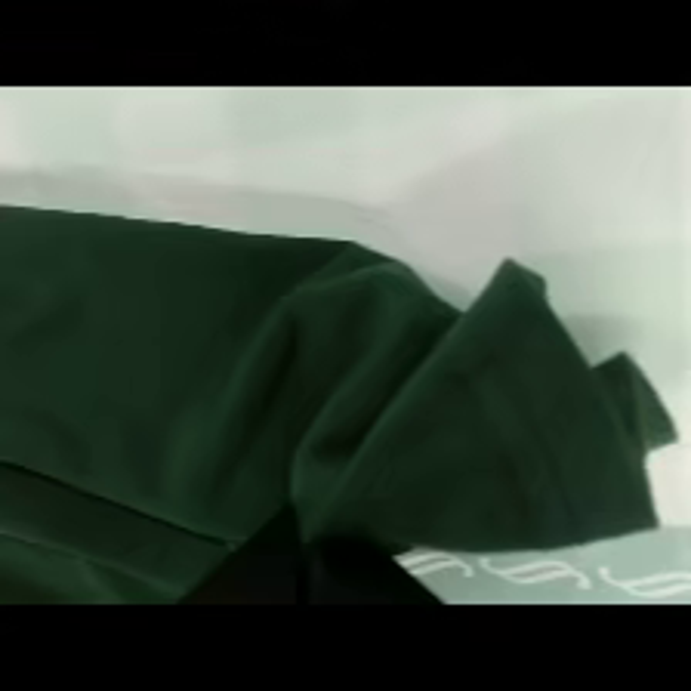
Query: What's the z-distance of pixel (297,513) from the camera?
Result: Depth: 18.2 centimetres.
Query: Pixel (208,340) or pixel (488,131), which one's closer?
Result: Pixel (488,131) is closer.
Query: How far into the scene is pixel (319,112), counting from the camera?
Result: About 20.8 centimetres from the camera.
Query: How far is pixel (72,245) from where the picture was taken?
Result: I'd estimate 23.2 centimetres.
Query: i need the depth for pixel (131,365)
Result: Estimated at 23.2 centimetres.
